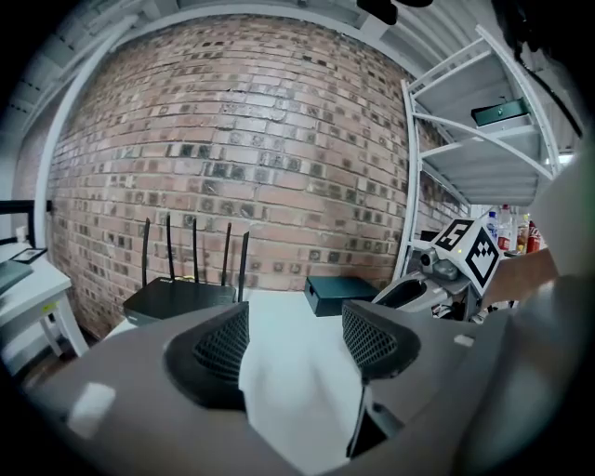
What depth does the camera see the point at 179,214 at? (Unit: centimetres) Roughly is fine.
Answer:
39 cm
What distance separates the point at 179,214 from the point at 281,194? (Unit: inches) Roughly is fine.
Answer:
14 in
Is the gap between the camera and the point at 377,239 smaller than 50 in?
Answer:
yes
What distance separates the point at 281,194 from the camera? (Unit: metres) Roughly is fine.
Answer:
0.46 m
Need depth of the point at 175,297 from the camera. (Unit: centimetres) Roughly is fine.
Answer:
26 cm
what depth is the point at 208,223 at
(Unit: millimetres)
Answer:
417 mm
